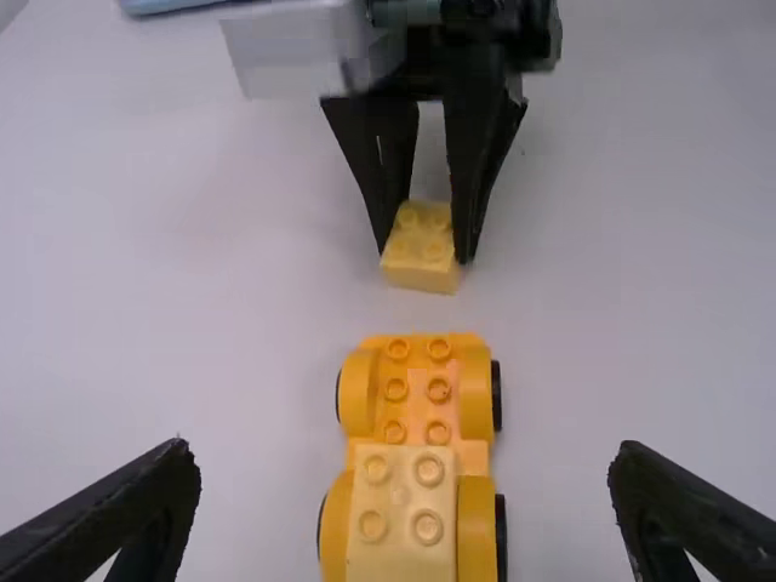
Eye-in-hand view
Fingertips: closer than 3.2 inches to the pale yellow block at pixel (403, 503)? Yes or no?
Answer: yes
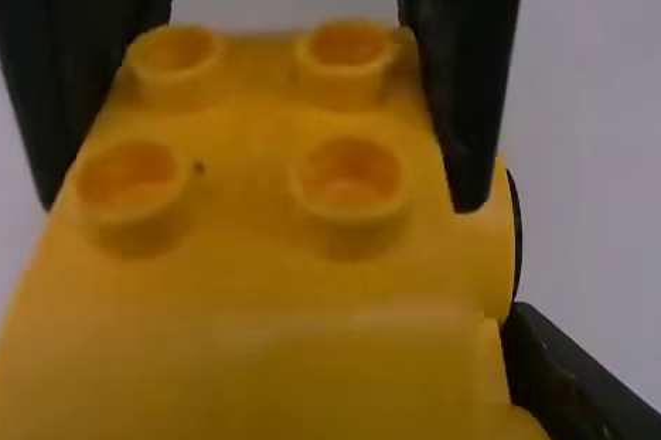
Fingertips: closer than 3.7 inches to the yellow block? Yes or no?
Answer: yes
